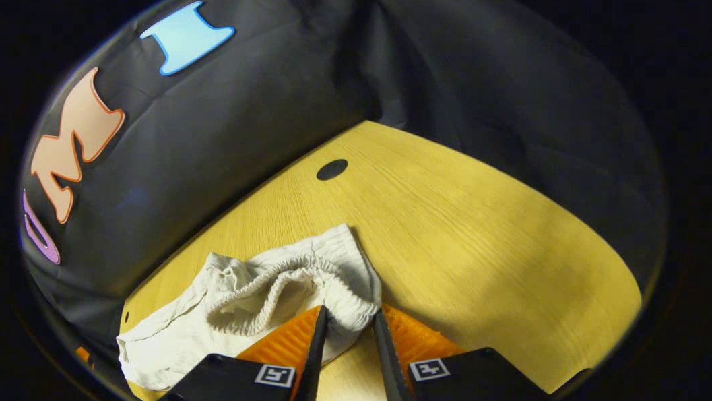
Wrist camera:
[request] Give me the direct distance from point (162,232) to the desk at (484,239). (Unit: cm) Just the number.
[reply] 59.1
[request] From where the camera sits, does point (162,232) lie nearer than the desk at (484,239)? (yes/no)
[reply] no
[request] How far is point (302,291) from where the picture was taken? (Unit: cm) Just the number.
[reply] 15.6
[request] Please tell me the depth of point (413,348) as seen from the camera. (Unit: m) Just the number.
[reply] 0.077
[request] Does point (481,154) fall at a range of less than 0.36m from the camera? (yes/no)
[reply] no
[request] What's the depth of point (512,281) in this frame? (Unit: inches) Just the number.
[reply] 4.6
